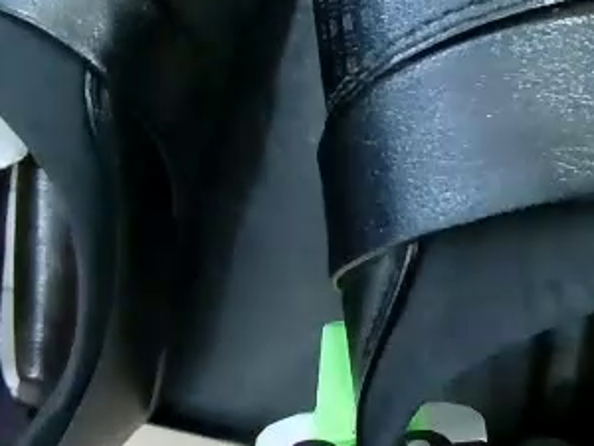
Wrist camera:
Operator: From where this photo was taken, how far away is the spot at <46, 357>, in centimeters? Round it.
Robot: 20
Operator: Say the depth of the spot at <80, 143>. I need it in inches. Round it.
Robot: 5
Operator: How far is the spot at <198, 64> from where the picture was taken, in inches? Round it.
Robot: 6
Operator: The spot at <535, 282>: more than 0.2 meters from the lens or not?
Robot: No
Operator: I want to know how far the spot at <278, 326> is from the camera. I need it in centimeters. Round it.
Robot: 23
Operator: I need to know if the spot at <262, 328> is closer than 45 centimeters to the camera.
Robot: Yes
